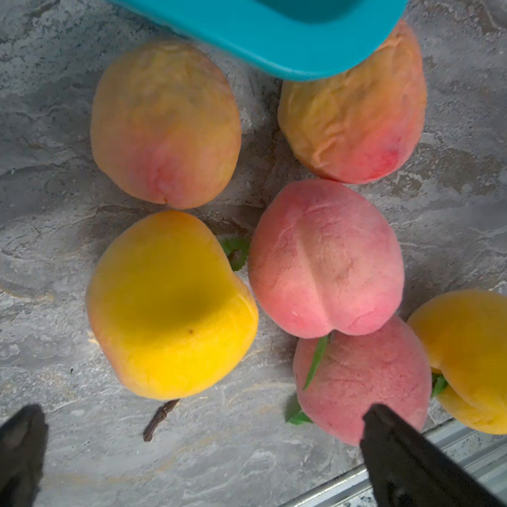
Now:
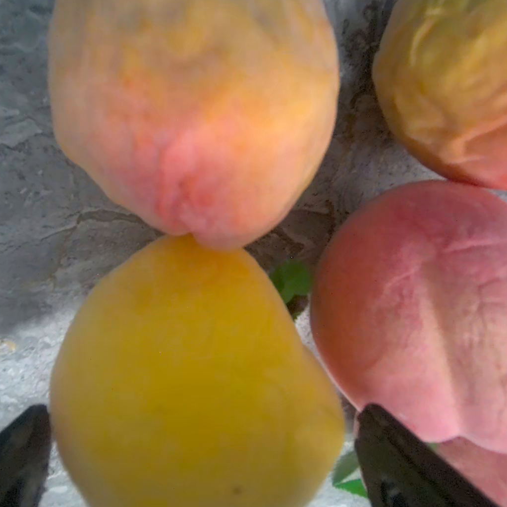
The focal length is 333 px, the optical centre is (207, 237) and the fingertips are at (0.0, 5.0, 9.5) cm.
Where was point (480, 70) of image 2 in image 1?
[316, 116]
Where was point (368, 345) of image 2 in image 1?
[272, 272]
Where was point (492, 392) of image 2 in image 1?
[333, 286]
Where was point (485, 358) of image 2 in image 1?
[327, 267]
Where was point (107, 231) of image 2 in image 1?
[116, 219]
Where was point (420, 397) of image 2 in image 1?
[301, 298]
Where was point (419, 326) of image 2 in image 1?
[296, 255]
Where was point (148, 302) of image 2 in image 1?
[143, 239]
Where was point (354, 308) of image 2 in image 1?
[265, 252]
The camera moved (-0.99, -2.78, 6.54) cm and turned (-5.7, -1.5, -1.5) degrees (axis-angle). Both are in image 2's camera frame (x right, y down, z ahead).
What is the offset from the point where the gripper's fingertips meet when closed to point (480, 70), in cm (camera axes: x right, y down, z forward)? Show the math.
In image 1: (316, 116)
Lens distortion: small
With the camera's turn undone = (316, 116) rotated by (5.7, 1.5, 1.5) degrees = (334, 79)
Shift in x = 334 - 480 = -146 px
Pixels from centre = 334 - 207 = 127 px
Depth = (focal length · move right - pixels from centre · move ahead) / shift = (333 · (-0.99) - 127 · 6.54) / (-146) = (-329.67 - 830.58) / (-146) = -1160.25 / (-146) = 7.9 cm
Right of the camera ≈ 6.6 cm
Down from the camera ≈ -3.7 cm
From the fingertips = (right, down, depth) - fingertips = (6.6, -3.7, 7.9) - (0.0, 5.0, 9.5) = (6.6, -8.7, -1.6) cm
Would closing now pinch that exact spot? no
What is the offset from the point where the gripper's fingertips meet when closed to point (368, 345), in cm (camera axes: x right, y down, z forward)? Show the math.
In image 1: (272, 272)
Lens distortion: small
With the camera's turn undone = (272, 272) rotated by (5.7, 1.5, 1.5) degrees = (280, 241)
Shift in y = 241 - 345 = -104 px
Pixels from centre = 241 - 237 = 4 px
Depth = (focal length · move down - pixels from centre · move ahead) / shift = (333 · (-2.78) - 4 · 6.54) / (-104) = (-925.74 - 26.16) / (-104) = -951.9 / (-104) = 9.2 cm
Right of the camera ≈ 4.4 cm
Down from the camera ≈ 2.8 cm
From the fingertips = (right, down, depth) - fingertips = (4.4, 2.8, 9.2) - (0.0, 5.0, 9.5) = (4.4, -2.2, -0.3) cm
Would closing now pinch that exact spot? no
